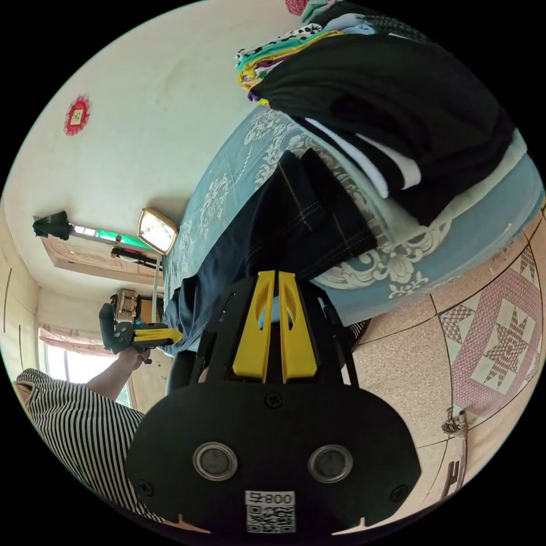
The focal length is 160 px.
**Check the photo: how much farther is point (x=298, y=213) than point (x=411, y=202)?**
151 millimeters

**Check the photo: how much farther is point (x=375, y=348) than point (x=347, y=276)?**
476 millimeters

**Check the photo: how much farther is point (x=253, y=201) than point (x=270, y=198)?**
123 millimeters

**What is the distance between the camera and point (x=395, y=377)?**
579 millimeters

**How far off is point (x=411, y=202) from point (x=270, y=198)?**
229 millimeters

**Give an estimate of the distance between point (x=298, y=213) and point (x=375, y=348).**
805 millimeters

